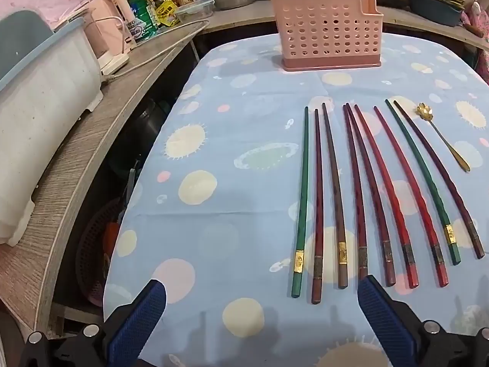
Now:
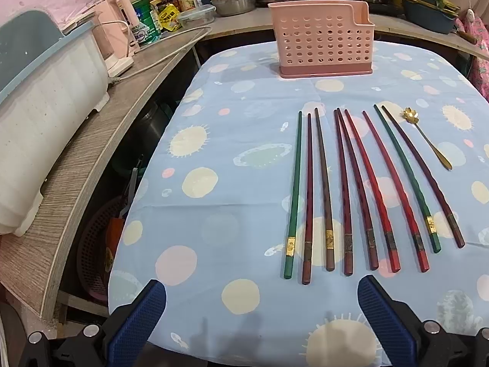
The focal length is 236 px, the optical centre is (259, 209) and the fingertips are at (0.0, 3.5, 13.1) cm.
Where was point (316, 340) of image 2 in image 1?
[326, 364]
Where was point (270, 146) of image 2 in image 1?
[274, 146]
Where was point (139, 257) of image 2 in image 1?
[134, 270]
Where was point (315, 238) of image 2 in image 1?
[326, 252]
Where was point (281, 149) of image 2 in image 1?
[287, 149]
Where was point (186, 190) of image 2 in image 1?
[183, 196]
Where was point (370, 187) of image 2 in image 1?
[385, 192]
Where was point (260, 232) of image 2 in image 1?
[263, 244]
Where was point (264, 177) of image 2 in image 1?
[268, 181]
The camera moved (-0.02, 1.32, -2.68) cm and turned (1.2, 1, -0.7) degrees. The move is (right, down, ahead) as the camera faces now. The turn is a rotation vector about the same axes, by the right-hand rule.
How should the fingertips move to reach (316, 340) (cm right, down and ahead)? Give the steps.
Match in image 1: (326, 364)
Lens distortion: too large to triangulate
Depth ≈ 17.4 cm
Right of the camera ≈ 4.8 cm
Down from the camera ≈ 11.1 cm
Offset = (right, down, depth) - fingertips = (4.8, 11.1, 17.4) - (0.0, 3.5, 13.1) = (4.8, 7.6, 4.3) cm
Between the fingers? no
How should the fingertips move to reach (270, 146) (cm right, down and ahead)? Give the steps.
Match in image 1: (274, 146)
Lens distortion: small
With the camera's turn undone = (274, 146) rotated by (-1.2, -1, 0.7) degrees = (271, 151)
Parallax in y = 151 - 146 = 5 px, too small to triangulate
Depth ≈ 29.8 cm
Right of the camera ≈ 1.4 cm
Down from the camera ≈ -8.2 cm
Offset = (right, down, depth) - fingertips = (1.4, -8.2, 29.8) - (0.0, 3.5, 13.1) = (1.4, -11.7, 16.7) cm
Between the fingers? no
